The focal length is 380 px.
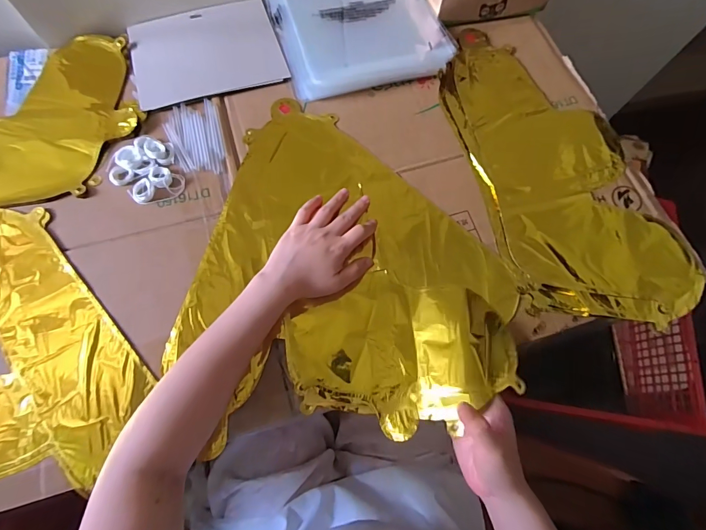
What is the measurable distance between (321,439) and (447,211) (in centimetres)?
37.6

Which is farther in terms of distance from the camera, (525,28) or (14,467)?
(525,28)

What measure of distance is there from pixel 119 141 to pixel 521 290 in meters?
0.537

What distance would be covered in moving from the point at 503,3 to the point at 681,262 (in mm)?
430

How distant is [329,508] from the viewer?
0.479 meters

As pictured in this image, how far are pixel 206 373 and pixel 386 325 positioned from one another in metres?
0.196

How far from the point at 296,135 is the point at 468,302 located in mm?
306

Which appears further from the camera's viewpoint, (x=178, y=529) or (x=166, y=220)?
(x=166, y=220)

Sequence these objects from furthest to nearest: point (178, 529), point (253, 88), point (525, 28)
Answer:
point (525, 28)
point (253, 88)
point (178, 529)

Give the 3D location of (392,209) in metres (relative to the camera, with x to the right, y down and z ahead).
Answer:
(0.049, -0.069, 0.477)

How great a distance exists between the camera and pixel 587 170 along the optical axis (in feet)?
1.682

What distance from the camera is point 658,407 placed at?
80.2cm

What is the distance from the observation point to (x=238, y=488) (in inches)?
19.82

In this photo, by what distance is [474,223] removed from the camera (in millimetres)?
480

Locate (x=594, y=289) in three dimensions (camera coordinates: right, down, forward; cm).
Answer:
(28.6, 2.8, 46.4)

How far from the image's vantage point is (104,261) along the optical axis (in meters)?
0.436

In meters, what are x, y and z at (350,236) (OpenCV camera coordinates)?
(-0.003, -0.033, 0.435)

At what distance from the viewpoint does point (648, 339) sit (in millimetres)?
837

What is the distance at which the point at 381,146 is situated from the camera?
506 millimetres

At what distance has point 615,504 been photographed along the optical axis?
2.497ft

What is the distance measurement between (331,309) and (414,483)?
10.07 inches

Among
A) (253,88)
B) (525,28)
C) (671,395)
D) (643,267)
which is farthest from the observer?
(671,395)
